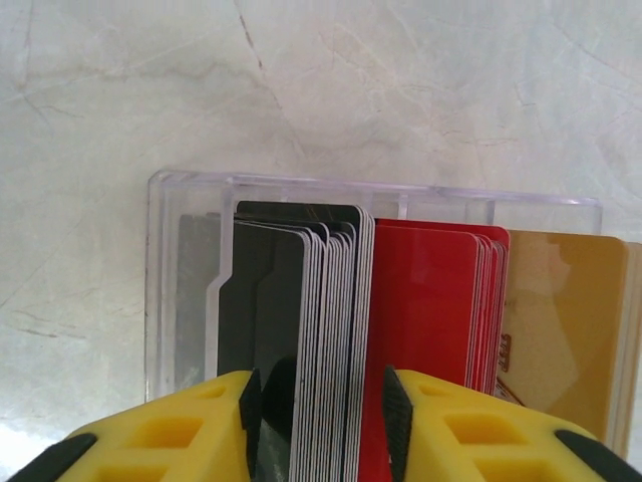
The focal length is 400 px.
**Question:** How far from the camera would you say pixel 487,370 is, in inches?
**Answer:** Estimated at 3.9 inches.

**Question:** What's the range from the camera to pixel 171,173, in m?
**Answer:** 0.127 meters or so.

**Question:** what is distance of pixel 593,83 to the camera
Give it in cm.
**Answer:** 19.1 centimeters, roughly.

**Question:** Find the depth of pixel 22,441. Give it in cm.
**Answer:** Its depth is about 12.0 centimeters.

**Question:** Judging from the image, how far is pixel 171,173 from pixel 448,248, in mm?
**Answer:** Around 88 millimeters, point to point.

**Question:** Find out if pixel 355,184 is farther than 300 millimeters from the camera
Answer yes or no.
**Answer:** No

